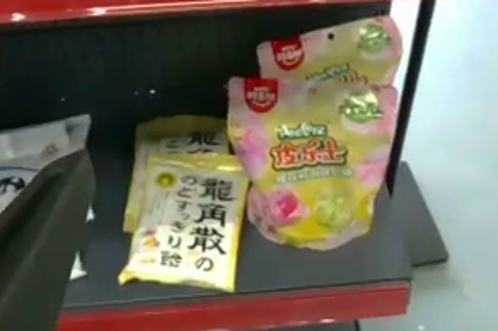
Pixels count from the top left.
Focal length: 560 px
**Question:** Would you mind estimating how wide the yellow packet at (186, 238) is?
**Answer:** around 5 inches

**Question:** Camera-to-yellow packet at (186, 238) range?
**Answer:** around 26 inches

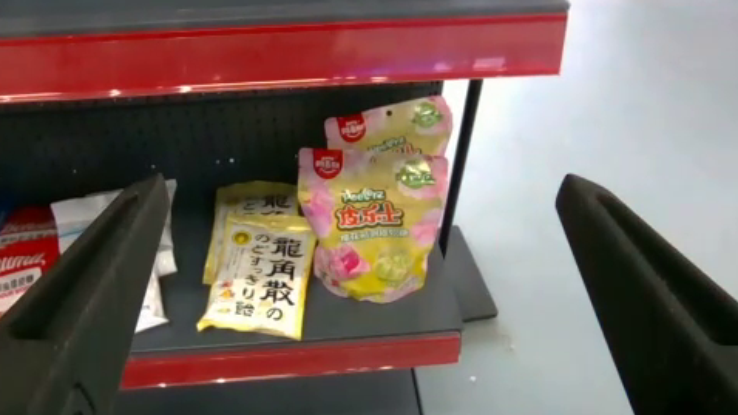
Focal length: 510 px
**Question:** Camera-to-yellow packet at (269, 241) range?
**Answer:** around 28 inches

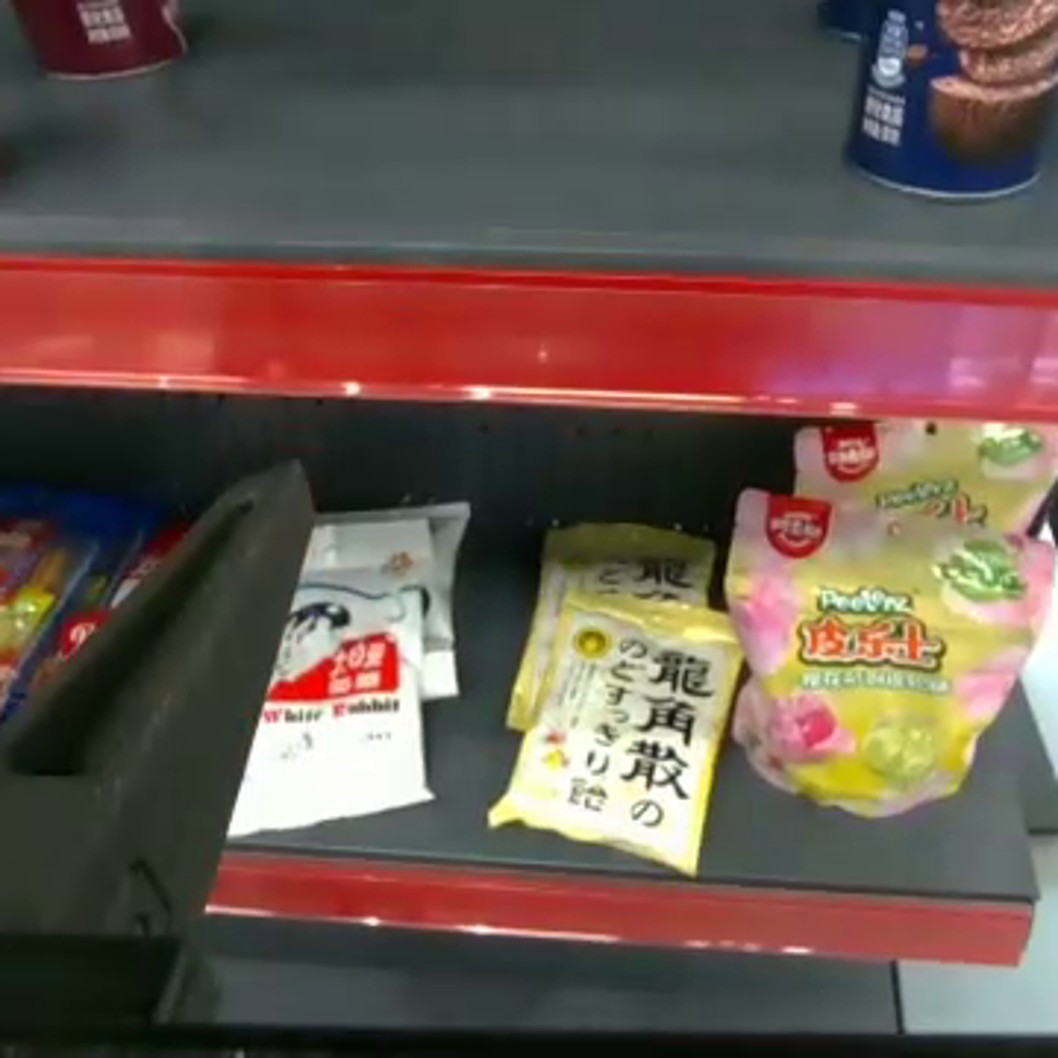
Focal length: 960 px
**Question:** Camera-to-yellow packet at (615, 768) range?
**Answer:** around 24 inches

